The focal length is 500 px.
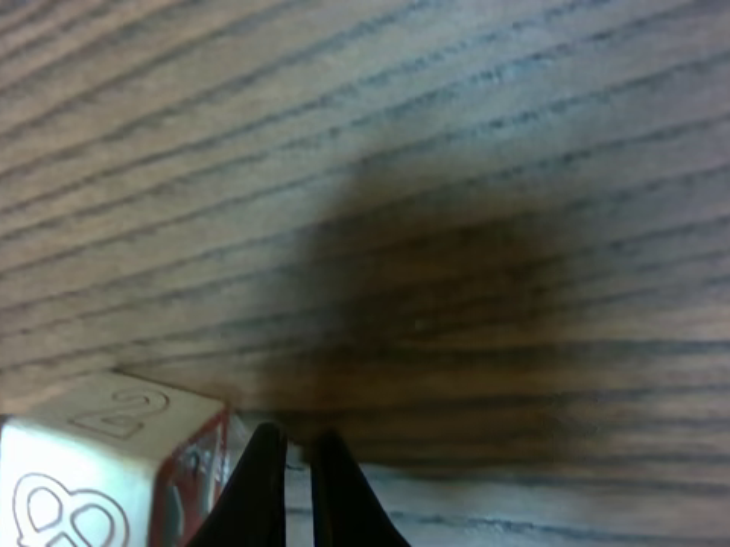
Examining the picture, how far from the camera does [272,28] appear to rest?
0.094 meters

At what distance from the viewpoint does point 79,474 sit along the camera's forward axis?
0.077 m

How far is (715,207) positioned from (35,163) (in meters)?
0.135

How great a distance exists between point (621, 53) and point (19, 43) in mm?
122

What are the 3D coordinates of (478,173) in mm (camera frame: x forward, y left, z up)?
(92, -20, 18)

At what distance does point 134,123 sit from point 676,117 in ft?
0.332

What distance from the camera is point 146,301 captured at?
10.5 cm

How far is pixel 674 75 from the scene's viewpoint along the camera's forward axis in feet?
0.283

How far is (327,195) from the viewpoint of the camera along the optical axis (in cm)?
9.6

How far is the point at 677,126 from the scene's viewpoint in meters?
0.087

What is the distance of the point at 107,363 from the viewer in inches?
4.25

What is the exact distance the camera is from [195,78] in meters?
0.097

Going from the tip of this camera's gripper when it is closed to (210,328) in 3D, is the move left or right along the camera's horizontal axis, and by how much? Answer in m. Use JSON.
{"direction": "left", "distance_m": 0.023}

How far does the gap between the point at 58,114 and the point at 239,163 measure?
45mm

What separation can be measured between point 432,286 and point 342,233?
0.066ft

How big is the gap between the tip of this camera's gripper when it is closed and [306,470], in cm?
1.2

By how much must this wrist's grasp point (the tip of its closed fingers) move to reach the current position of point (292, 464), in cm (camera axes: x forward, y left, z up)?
(1.0, 0.5, -0.6)

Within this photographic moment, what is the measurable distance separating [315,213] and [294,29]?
35mm

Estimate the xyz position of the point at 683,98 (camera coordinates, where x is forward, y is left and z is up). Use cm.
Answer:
(8.6, -5.2, 2.9)

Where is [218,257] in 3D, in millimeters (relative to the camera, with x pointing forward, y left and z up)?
(101, 31, 3)

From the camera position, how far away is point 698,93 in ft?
0.282
